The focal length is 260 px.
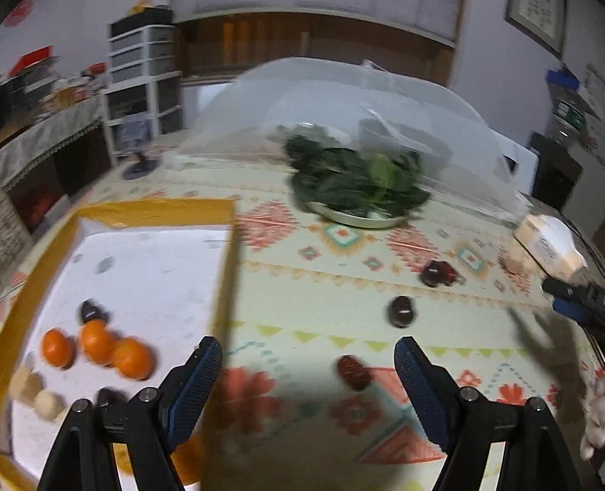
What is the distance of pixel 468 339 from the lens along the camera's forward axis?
8.34 inches

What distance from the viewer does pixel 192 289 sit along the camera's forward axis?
0.228 meters

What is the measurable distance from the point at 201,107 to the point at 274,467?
0.996m

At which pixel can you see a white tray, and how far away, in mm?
(149, 270), 239 mm

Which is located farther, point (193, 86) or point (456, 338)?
point (193, 86)

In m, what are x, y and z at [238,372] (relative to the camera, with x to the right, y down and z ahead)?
(-0.049, 0.094, 0.177)

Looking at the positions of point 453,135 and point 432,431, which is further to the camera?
point 453,135

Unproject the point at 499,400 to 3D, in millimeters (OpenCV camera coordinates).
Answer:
(184, 139, 159)

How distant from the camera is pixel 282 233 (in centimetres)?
30.6

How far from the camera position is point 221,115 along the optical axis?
0.425 m

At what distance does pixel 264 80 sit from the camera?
423 mm

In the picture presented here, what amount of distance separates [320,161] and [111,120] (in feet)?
4.814

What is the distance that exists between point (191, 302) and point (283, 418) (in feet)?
0.419

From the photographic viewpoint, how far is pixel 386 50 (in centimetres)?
109.3

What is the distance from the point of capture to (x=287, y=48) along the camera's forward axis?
1.170m

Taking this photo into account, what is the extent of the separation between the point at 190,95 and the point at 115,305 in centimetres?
150.4

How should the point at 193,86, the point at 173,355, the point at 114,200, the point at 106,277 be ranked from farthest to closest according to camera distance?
the point at 193,86 → the point at 114,200 → the point at 106,277 → the point at 173,355

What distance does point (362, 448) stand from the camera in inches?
5.45
